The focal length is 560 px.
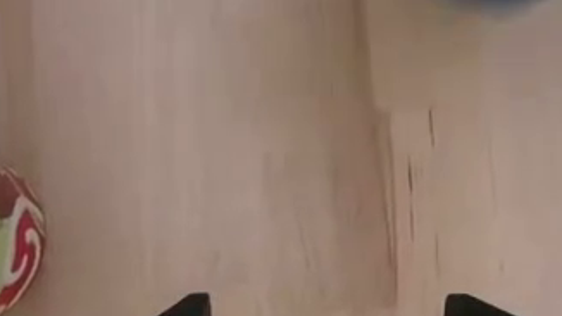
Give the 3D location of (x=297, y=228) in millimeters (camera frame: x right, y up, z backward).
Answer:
(6, -26, -201)

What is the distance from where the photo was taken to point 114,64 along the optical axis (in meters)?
0.210

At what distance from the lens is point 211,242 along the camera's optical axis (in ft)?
0.649

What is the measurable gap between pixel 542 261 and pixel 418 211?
2.02 inches

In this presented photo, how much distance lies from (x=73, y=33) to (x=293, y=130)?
89mm

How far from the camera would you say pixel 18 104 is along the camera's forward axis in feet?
0.669

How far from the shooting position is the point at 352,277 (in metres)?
0.199

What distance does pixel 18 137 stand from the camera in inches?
7.92

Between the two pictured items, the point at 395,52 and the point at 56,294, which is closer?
the point at 56,294

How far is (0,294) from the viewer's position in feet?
0.554

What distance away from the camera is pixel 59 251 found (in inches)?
7.60

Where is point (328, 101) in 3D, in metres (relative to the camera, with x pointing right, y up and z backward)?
(0.018, 0.021, -0.213)

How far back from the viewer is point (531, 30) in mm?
227

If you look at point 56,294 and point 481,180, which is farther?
point 481,180

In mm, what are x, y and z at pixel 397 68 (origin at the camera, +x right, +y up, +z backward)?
(45, 34, -219)

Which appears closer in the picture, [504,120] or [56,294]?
[56,294]

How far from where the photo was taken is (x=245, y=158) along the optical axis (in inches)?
8.11

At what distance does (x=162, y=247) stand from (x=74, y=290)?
0.034 m

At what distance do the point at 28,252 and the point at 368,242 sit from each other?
11.6cm

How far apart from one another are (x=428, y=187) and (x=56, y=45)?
147 millimetres

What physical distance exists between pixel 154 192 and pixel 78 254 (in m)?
0.034
